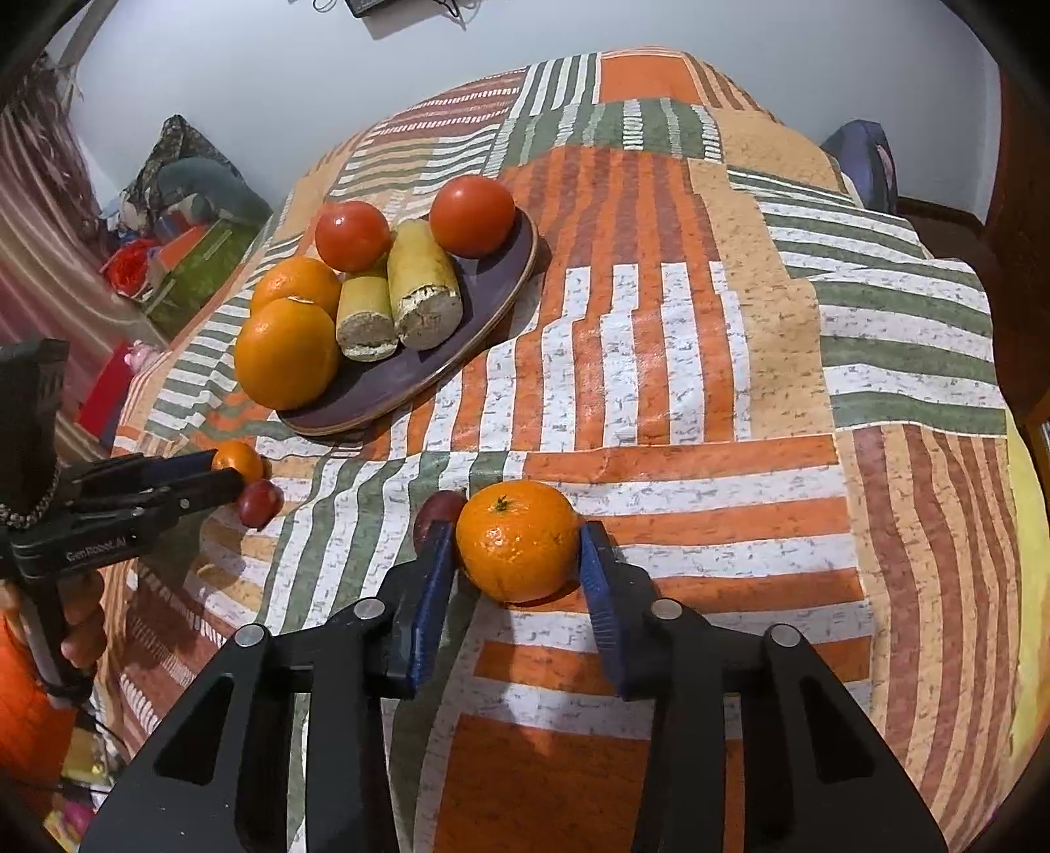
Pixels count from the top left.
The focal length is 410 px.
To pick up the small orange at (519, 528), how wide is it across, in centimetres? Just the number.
3.4
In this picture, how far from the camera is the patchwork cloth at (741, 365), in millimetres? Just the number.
126
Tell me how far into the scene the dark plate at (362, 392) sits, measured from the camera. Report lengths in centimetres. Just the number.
20.8
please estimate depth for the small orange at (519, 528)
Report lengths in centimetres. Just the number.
10.7
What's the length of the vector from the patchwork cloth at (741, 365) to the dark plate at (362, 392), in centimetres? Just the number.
18.2
